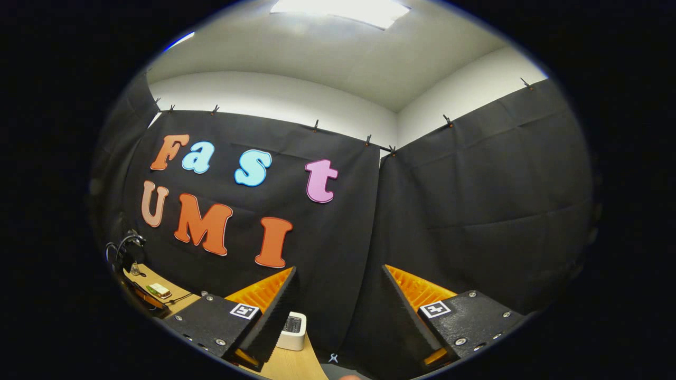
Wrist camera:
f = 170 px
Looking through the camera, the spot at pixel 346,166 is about 44.3 in away.
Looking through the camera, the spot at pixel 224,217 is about 30.0 in away.
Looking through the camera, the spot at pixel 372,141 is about 54.3 in away.
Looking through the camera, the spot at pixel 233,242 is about 29.4 in away.
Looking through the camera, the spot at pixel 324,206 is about 38.4 in away.
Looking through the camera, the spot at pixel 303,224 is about 35.5 in away.
